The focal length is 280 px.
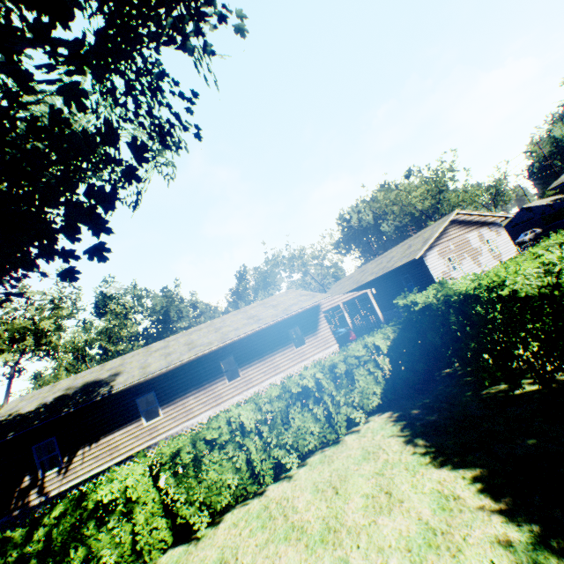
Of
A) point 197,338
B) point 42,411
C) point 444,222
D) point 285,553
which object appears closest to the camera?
point 285,553

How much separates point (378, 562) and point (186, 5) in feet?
41.8

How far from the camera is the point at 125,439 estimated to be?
1553 cm

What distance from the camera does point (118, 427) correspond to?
51.1 feet

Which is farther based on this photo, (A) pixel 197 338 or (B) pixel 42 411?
(A) pixel 197 338

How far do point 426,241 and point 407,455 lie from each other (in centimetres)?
1889

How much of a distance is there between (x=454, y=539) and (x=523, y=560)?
841 mm

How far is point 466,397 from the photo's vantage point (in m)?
7.78

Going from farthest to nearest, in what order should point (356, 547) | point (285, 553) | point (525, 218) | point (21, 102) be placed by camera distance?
point (525, 218) > point (21, 102) > point (285, 553) > point (356, 547)

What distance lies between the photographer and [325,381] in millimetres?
9102

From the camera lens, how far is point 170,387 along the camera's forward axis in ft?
55.2

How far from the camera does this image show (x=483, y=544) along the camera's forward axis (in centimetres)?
389

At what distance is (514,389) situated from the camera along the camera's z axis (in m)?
6.49

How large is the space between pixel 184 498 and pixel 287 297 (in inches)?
672

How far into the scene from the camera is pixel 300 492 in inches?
272

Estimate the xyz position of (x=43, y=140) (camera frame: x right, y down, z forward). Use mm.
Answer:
(-6003, -3562, 7102)

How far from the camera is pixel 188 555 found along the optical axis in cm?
646

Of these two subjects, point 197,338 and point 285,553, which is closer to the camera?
point 285,553

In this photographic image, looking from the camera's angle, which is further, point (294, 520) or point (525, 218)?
point (525, 218)

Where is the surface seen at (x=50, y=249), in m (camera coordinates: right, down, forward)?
(-6.37, -0.89, 7.77)

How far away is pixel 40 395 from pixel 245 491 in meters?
17.6

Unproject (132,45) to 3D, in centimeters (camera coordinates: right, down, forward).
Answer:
(-315, -499, 595)

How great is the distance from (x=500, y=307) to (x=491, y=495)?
3.82 m
